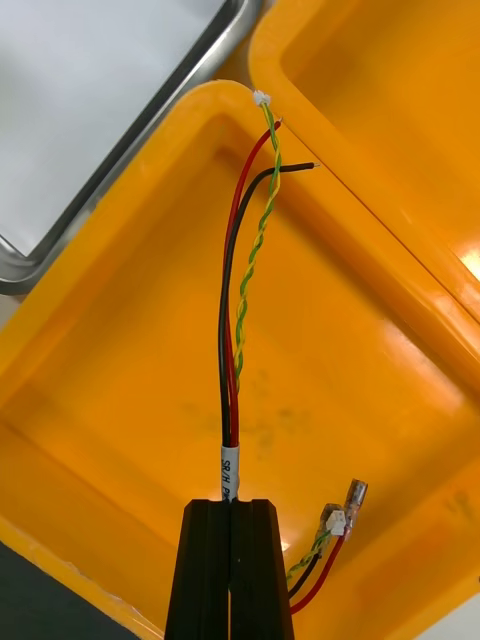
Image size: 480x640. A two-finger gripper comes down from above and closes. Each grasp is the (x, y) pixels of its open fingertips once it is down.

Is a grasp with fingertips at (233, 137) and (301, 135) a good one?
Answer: Yes

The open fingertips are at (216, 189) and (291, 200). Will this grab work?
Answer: No

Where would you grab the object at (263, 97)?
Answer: [[232, 138], [303, 134]]

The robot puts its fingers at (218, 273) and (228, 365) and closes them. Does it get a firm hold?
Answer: Yes

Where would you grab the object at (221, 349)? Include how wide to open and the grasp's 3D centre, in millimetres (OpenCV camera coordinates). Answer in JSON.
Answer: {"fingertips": [[189, 298], [264, 322]], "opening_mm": 31, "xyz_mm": [-2, -4, 158]}

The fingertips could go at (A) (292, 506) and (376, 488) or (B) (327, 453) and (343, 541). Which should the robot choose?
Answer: A

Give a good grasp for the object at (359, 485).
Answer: [[290, 503], [380, 496]]

